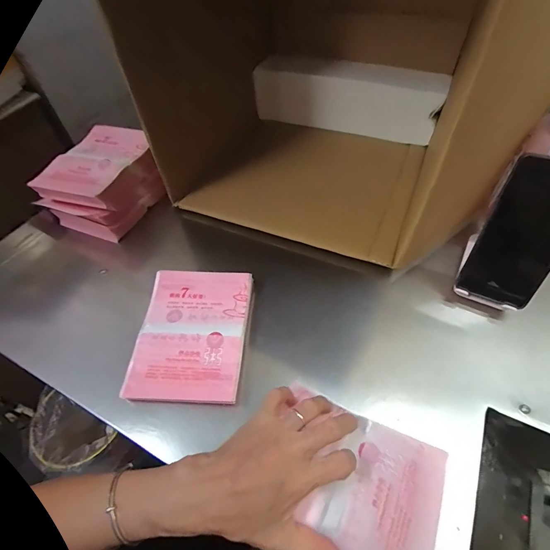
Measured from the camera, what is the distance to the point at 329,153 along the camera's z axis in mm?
635

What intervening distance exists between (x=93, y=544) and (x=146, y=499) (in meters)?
0.061

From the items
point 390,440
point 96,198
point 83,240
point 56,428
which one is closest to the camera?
point 390,440

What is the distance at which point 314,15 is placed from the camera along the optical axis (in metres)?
0.641

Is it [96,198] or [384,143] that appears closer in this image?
[96,198]

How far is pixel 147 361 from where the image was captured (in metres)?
0.362

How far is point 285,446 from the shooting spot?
0.274m

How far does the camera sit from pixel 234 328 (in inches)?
15.07

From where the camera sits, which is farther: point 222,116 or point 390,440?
point 222,116

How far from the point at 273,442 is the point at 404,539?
5.21 inches

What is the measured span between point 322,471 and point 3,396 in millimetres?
934

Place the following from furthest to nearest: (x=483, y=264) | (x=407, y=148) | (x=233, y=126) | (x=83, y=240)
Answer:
(x=233, y=126), (x=407, y=148), (x=83, y=240), (x=483, y=264)

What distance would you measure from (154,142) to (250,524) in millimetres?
486

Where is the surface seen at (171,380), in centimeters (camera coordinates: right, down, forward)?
(-11.2, 11.5, 35.1)

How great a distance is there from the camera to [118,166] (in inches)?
18.39

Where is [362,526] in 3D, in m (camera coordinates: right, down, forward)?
(0.076, 0.217, 0.280)

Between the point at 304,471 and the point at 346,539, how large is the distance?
7.7 centimetres

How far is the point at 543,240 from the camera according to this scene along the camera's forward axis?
0.339 meters

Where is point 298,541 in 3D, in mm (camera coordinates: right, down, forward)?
(19, 214, 260)

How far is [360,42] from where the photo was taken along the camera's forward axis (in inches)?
29.21

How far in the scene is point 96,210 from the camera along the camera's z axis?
46.2 centimetres

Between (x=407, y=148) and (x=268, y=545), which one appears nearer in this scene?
(x=268, y=545)

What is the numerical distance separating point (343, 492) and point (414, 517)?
6.0 centimetres
